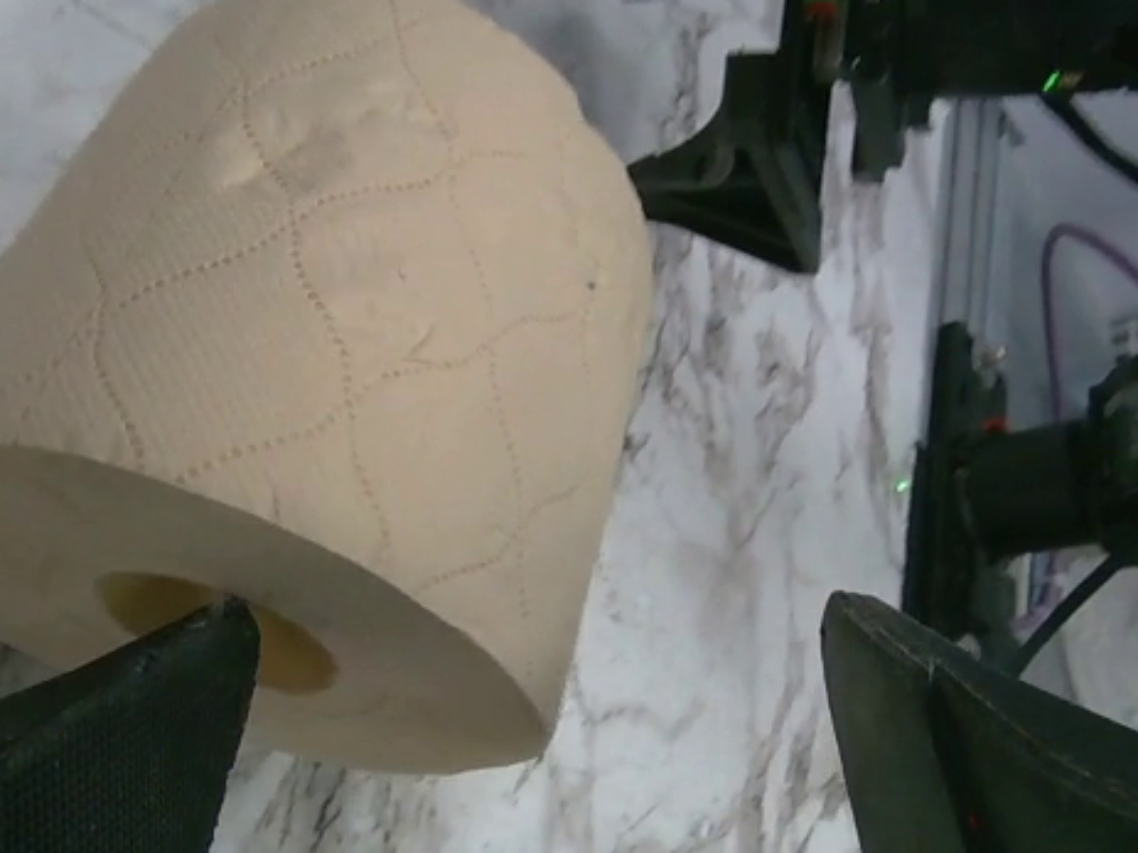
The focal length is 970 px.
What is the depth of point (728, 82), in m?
0.218
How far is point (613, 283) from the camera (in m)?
0.173
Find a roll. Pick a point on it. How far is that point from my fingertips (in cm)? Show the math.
Where the fingertips would meet: at (539, 617), depth: about 14.9 cm
Roll: at (301, 355), depth: about 12.1 cm
Forward = object depth - fingertip depth = 12.1 - 14.9 = -2.8 cm
Right of the fingertips: about -2.9 cm
Down from the fingertips: about -3.6 cm
Total distance = sqrt(forward^2 + right^2 + down^2) = sqrt((-2.8)^2 + (-2.9)^2 + (-3.6)^2) = 5.4 cm
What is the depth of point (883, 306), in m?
0.485
